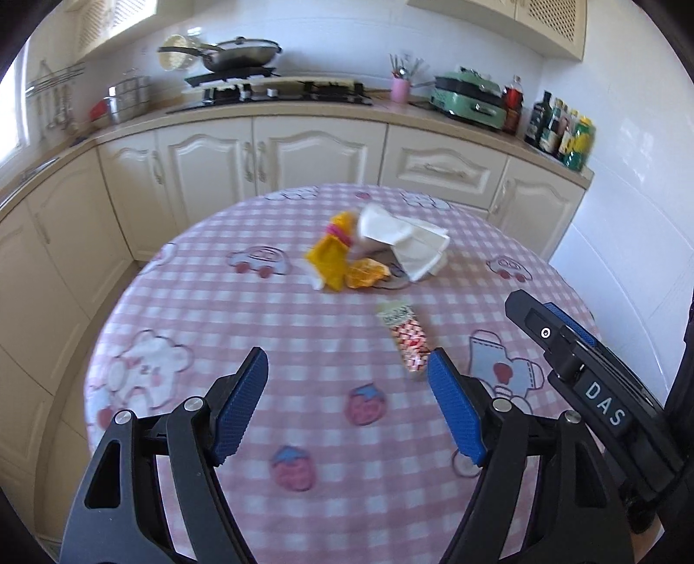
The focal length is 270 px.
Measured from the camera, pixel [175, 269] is 24.6 centimetres away.
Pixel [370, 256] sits 28.6 centimetres from the camera.
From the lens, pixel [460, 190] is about 79.4 centimetres away.
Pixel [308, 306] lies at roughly 23.2 centimetres from the camera.
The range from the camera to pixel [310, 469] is 13.6 centimetres.
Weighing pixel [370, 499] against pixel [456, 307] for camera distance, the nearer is pixel [370, 499].
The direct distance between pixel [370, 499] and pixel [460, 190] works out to 87.8 centimetres.
